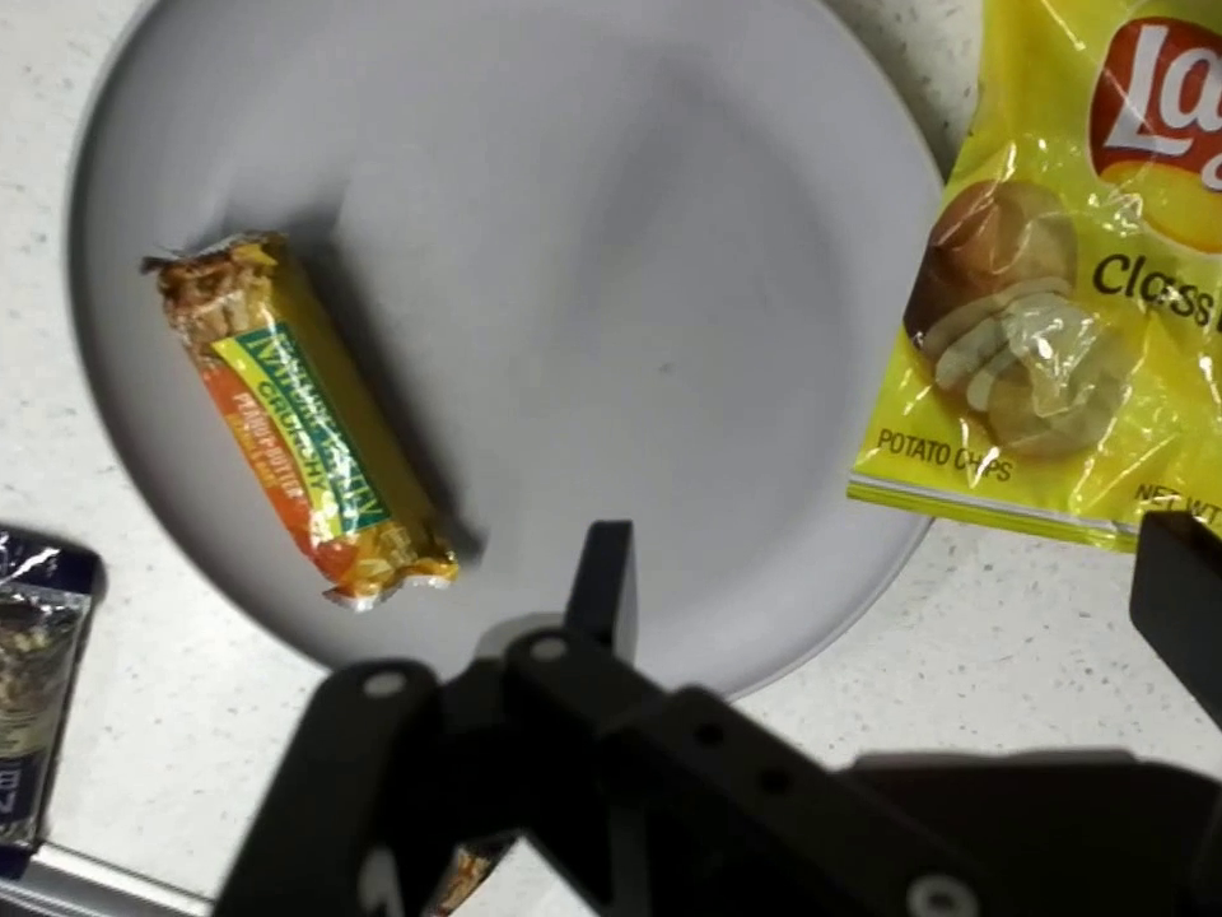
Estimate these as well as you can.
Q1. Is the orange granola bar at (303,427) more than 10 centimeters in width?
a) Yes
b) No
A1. b)

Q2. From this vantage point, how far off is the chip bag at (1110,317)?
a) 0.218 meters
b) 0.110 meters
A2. a)

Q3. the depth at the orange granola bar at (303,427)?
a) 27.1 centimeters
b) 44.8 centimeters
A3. a)

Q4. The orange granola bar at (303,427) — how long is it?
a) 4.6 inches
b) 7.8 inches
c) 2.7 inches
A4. a)

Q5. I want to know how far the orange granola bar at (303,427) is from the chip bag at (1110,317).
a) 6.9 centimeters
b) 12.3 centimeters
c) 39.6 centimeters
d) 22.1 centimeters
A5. d)

